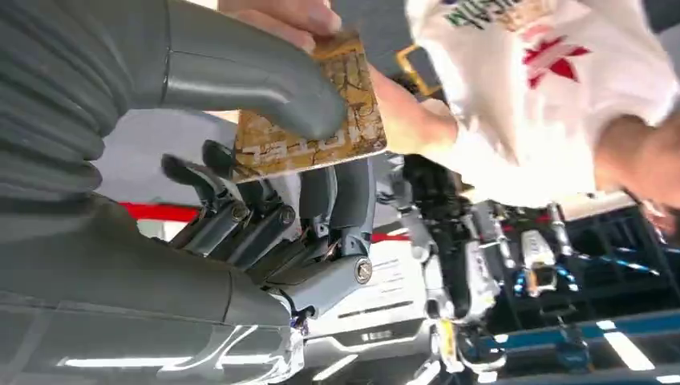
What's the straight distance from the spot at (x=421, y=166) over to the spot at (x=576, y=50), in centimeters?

132.3 centimeters

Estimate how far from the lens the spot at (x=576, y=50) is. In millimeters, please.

665 millimeters

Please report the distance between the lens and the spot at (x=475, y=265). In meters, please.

1.823 meters

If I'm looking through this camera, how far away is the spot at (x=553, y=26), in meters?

0.723 meters

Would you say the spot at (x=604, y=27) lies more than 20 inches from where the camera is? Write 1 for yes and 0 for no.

1

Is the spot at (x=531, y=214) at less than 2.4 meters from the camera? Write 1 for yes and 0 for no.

0

